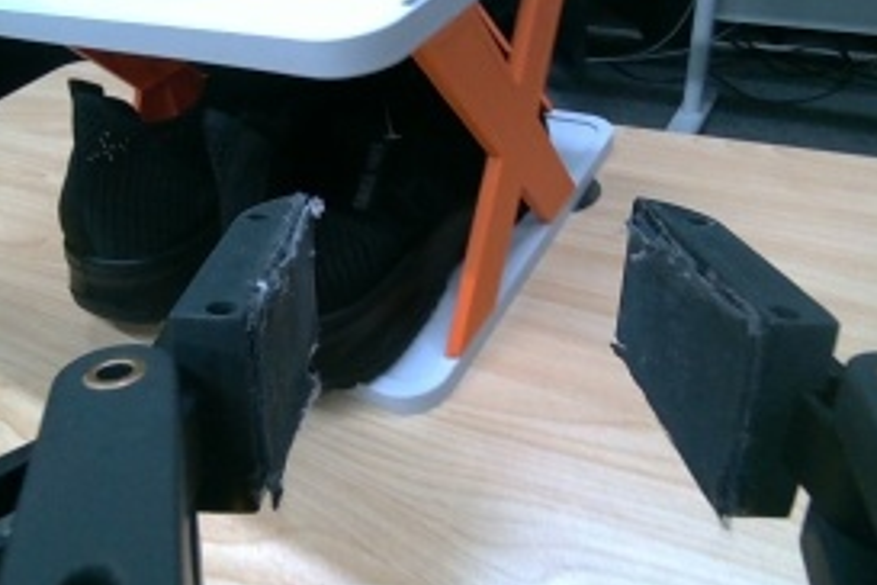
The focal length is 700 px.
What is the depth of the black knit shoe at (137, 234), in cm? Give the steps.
True size ≈ 9.6 cm
Endpoints: (129, 319), (149, 124)
Apparent size = √((149 − 129)² + (319 − 124)²) = 196 px
Distance from the camera = focal length × true size ÷ apparent size = 700 × 9.6 ÷ 196 = 34.3 cm
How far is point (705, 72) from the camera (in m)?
1.597
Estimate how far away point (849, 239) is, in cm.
36.0
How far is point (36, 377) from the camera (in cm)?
35.7
